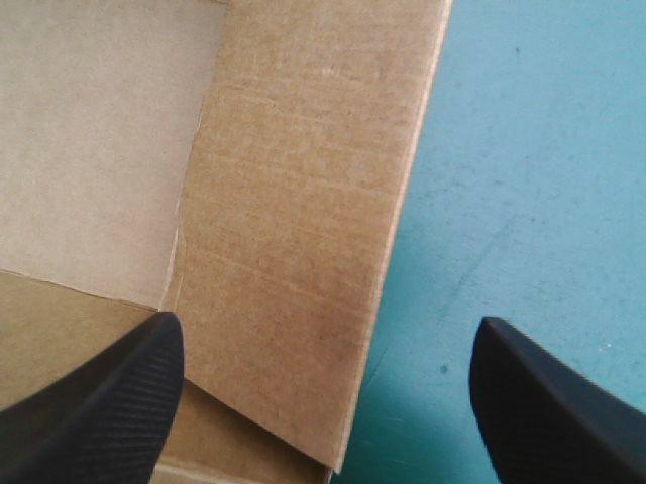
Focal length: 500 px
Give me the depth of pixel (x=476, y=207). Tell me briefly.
Pixel (x=476, y=207) sits about 0.260 m away.

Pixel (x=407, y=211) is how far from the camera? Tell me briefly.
It's roughly 0.262 m from the lens.

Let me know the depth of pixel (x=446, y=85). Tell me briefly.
Its depth is about 0.262 m.

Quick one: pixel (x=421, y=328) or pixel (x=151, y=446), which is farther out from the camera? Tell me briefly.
Looks like pixel (x=421, y=328).

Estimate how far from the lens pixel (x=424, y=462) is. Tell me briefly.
It's about 0.260 m away.

